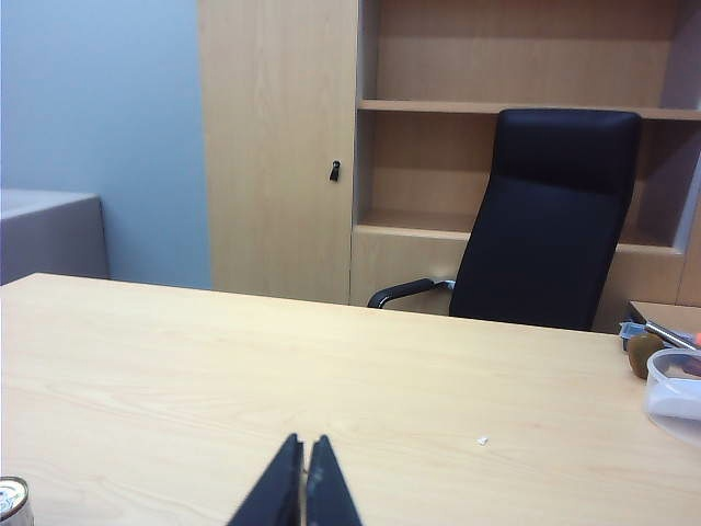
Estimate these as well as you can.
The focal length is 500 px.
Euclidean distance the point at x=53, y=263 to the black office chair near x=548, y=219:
2.04 m
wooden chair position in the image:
Not visible
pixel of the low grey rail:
Low grey rail not visible
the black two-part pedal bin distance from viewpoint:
No black two-part pedal bin in view
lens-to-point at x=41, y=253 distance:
2.13 m
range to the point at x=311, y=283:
1.79 m
